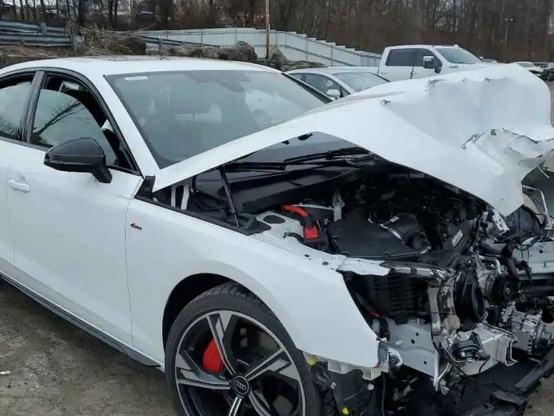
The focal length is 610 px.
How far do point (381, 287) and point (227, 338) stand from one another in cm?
68

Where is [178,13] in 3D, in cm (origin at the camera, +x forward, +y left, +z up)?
(4052, 648, 1267)

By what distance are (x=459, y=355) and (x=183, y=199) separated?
4.40 ft

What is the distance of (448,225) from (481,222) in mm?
352

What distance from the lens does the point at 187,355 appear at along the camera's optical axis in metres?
2.71

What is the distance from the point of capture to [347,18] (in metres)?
49.7

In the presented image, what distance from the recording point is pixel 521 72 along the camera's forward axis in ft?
12.1

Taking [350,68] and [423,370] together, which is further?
[350,68]

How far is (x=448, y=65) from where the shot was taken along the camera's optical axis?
18172 millimetres

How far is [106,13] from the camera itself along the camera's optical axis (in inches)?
1529

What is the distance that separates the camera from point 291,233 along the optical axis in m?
2.52

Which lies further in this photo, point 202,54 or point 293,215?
point 202,54

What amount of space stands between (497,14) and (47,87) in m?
70.2

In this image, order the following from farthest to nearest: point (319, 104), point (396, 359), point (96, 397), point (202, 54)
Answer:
point (202, 54)
point (319, 104)
point (96, 397)
point (396, 359)

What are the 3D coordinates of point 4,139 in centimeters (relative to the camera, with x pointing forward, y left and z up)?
(388, 173, 43)

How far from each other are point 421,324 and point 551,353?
115 centimetres

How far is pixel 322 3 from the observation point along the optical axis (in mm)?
47072

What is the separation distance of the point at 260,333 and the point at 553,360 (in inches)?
61.0

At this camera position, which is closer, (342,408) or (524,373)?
(342,408)

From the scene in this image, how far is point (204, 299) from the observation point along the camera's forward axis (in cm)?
257

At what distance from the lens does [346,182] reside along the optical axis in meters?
2.83

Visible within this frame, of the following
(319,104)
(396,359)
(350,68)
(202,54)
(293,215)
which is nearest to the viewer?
(396,359)

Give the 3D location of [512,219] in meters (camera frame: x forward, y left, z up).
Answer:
(3.49, -1.34, -0.07)
